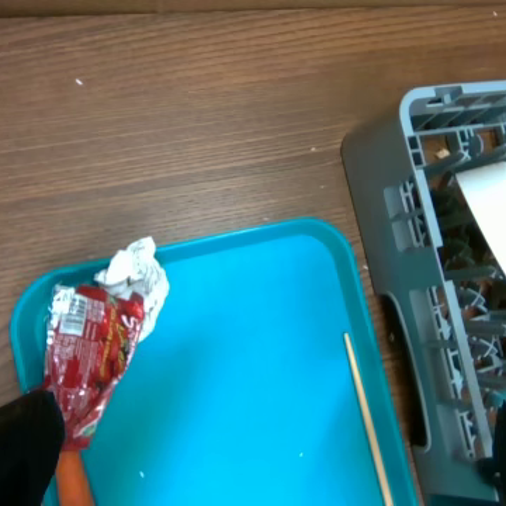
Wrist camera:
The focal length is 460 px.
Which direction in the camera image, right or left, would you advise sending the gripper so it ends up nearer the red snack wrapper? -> Left
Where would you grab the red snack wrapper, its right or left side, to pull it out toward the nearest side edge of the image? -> Left
